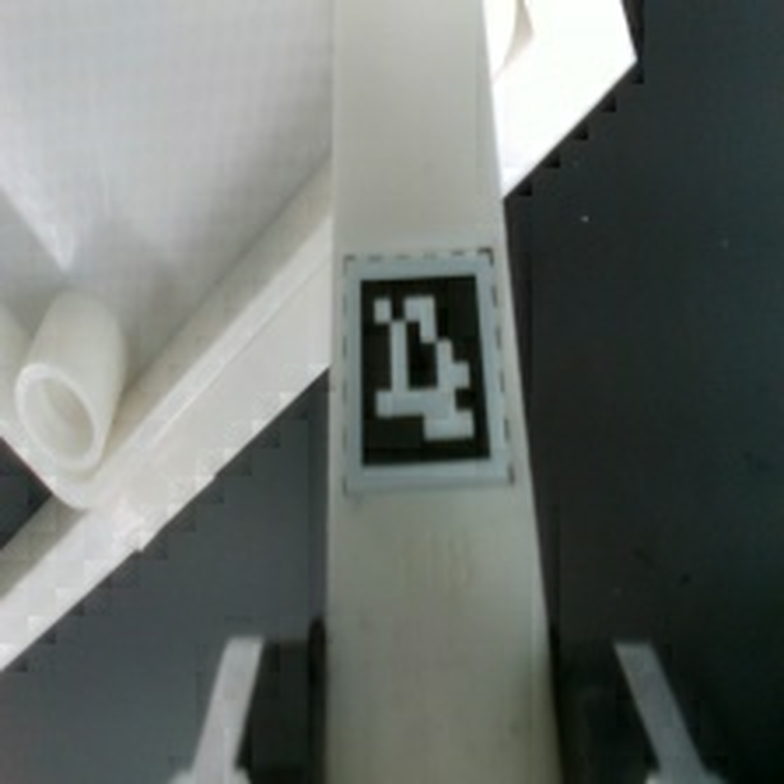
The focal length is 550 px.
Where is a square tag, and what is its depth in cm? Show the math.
Location: (425, 407)
Endpoints: (349, 376), (502, 368)
Span in the image = sqrt((502 - 349)**2 + (376 - 368)**2) = 153 px
Physical span ~ 2.4 cm
Distance = focal length * physical span / span in the image = 550 * 2.4 / 153 = 8.6 cm
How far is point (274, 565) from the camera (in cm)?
29.7
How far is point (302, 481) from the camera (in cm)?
27.0
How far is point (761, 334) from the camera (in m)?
0.224
